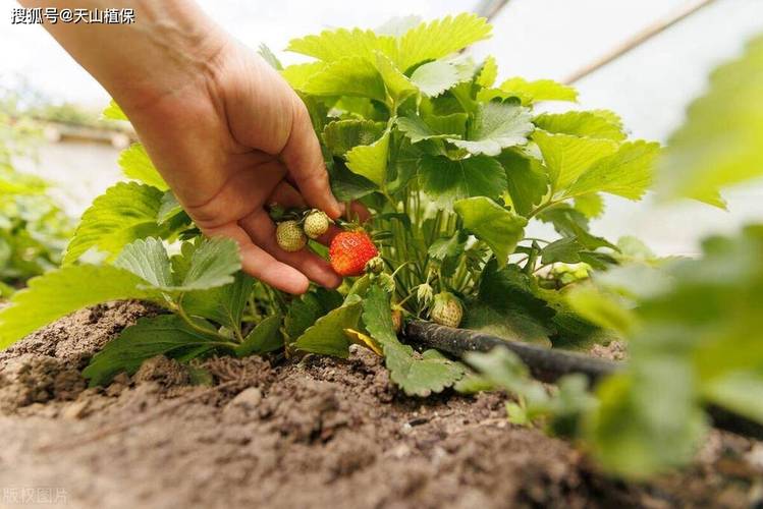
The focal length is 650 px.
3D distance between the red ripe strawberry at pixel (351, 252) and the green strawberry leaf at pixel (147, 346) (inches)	5.6
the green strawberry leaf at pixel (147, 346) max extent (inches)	3.3
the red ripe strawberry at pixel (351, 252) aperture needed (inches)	1.2
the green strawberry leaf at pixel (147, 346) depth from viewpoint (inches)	16.3
